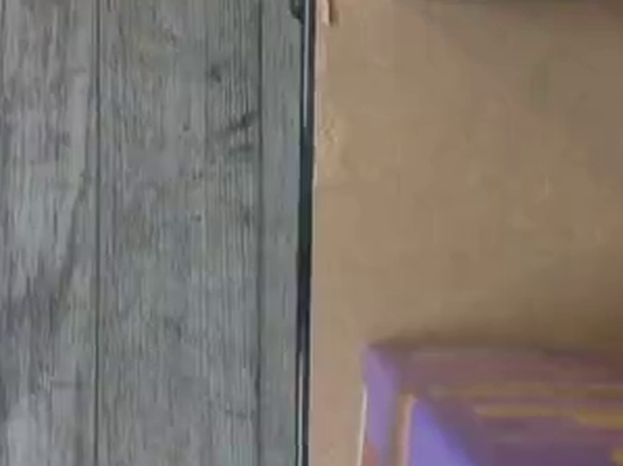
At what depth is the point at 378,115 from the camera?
29.9 centimetres

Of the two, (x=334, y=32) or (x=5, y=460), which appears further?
(x=5, y=460)

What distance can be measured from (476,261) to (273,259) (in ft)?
0.280

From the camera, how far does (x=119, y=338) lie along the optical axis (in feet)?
1.201

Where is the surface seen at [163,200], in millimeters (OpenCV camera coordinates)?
(-43, -9, 367)

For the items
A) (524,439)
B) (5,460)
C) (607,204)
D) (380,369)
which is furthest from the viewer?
(5,460)

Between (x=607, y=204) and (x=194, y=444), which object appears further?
(x=194, y=444)

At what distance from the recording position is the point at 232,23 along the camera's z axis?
0.368 m

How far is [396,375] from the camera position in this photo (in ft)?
0.679

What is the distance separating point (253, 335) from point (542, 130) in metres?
0.114

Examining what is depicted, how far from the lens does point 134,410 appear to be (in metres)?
0.365

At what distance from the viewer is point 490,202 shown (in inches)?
11.72

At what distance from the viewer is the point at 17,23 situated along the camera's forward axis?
1.206ft

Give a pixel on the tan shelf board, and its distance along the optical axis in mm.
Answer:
(553, 163), 297 mm

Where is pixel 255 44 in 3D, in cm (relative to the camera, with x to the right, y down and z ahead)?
(-1.6, -5.5, 36.9)

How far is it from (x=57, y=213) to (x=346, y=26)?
115 mm

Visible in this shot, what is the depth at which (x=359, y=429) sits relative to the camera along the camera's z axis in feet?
0.961

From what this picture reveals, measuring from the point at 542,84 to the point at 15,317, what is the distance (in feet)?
0.549
